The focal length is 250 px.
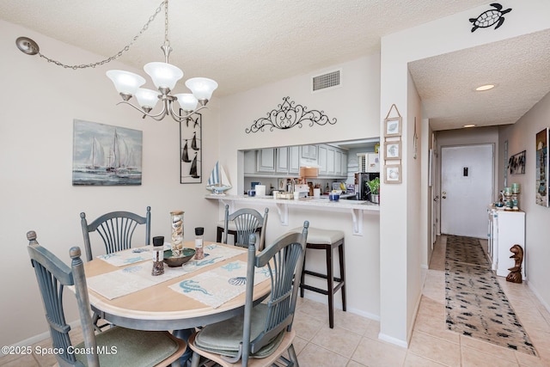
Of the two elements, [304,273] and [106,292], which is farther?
[304,273]

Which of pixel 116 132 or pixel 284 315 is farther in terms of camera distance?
pixel 116 132

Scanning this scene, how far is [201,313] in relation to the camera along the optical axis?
1.07m

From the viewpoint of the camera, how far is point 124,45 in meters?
2.24

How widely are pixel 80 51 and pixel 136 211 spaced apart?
1.55 meters

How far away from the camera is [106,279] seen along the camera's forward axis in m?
1.36

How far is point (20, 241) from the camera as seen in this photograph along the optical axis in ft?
6.53

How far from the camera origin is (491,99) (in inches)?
107

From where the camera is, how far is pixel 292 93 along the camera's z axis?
289 cm

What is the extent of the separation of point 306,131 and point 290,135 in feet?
0.70

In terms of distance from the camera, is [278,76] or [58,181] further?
[278,76]

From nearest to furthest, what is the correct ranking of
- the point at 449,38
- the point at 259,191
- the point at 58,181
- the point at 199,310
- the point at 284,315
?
the point at 199,310 < the point at 284,315 < the point at 449,38 < the point at 58,181 < the point at 259,191

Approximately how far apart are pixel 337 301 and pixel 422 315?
31.2 inches

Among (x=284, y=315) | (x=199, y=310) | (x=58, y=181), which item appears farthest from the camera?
(x=58, y=181)

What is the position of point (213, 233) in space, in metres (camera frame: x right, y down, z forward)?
(-0.84, 0.68, 3.49)

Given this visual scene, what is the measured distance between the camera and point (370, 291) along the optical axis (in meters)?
2.43

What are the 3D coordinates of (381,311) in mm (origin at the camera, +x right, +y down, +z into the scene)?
(879, 1052, 2092)

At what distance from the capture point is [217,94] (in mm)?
3455

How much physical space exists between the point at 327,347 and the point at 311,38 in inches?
97.7

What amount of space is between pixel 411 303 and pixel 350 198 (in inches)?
51.9

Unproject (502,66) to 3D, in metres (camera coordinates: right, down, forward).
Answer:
(1.74, -0.90, 1.95)

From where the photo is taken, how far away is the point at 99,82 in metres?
2.41

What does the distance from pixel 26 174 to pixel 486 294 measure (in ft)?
15.2
